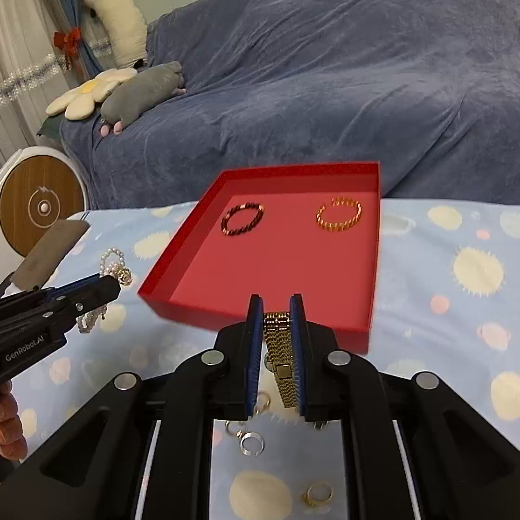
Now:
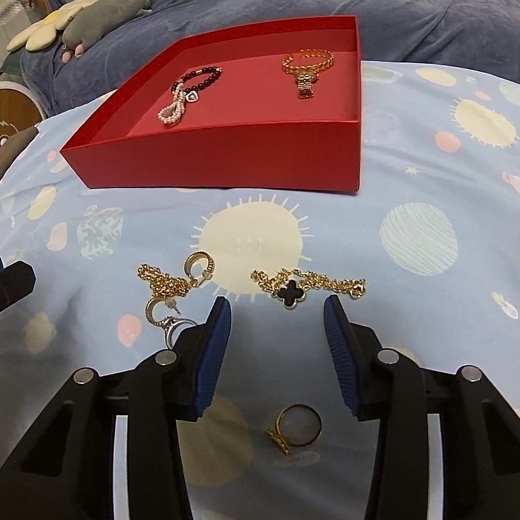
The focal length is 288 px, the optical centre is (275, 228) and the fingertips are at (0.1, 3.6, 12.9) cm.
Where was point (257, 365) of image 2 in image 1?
[296, 460]
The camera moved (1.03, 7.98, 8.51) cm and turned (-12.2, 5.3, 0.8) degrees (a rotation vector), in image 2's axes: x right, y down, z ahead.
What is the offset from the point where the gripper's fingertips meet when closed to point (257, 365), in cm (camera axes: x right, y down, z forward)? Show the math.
In image 1: (296, 460)
Lens distortion: too large to triangulate
Estimated depth: about 12.1 cm
Right of the camera: about -0.8 cm
Down from the camera: about 6.3 cm
Offset = (right, down, depth) - fingertips = (-0.8, 6.3, 12.1) - (0.1, 3.6, 12.9) = (-0.9, 2.7, -0.8) cm
Between the fingers? no
